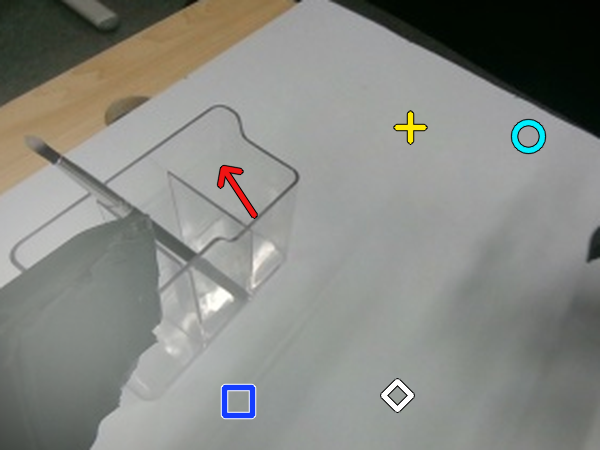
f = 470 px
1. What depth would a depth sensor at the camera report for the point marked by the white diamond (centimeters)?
roughly 27.9 cm
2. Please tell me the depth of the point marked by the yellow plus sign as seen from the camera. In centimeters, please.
roughly 41.1 cm
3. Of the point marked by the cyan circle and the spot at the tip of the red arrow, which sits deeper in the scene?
the point marked by the cyan circle
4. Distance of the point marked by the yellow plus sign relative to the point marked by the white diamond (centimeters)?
roughly 23.5 cm
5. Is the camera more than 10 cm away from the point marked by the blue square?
yes
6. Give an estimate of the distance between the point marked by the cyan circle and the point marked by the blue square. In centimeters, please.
roughly 34.3 cm
